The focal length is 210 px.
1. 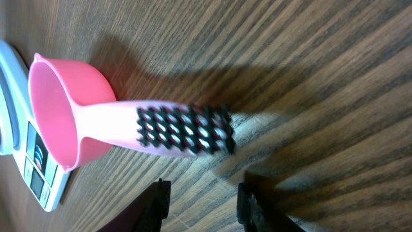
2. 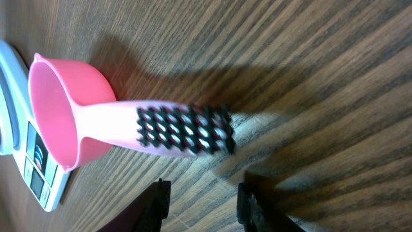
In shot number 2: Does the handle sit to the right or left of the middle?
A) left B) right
A

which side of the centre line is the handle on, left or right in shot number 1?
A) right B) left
B

